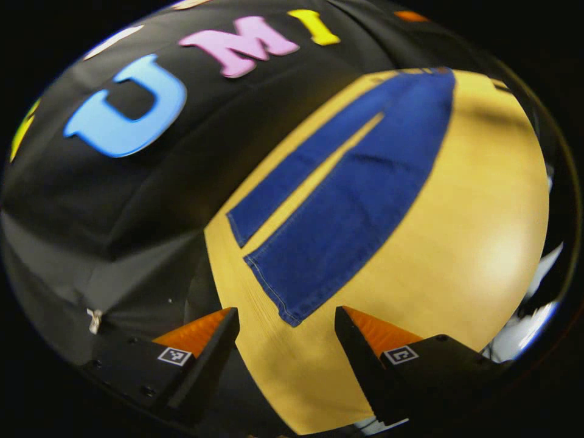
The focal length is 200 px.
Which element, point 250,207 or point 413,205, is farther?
point 250,207

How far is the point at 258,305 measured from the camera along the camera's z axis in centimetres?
29.3

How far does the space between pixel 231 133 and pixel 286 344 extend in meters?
0.609

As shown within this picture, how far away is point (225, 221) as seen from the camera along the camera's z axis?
0.588m

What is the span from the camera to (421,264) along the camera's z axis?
0.588 feet

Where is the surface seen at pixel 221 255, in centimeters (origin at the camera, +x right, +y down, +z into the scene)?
(-18.7, 10.8, 48.2)

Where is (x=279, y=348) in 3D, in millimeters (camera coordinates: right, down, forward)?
(-16, 204, 213)

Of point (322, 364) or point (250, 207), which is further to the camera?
point (250, 207)

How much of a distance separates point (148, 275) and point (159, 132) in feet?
1.700

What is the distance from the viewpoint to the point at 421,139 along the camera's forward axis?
0.919ft

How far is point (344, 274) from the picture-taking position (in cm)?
23.9

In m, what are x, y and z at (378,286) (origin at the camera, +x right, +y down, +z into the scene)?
(0.102, 0.089, 0.198)

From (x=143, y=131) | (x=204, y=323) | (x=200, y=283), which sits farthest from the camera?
(x=200, y=283)

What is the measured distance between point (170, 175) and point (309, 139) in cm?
43.4

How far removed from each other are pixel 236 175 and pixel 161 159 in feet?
0.841

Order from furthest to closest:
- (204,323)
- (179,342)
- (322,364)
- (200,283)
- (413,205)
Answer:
(200,283) > (413,205) > (322,364) > (204,323) > (179,342)

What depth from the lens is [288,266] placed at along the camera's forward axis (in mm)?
312

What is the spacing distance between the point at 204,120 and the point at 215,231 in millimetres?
400

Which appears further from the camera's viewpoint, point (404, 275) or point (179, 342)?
point (404, 275)

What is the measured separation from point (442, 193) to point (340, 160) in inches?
9.31

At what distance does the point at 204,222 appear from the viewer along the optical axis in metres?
0.637

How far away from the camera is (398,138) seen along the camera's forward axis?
32.3 centimetres

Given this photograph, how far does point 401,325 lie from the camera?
0.150 m
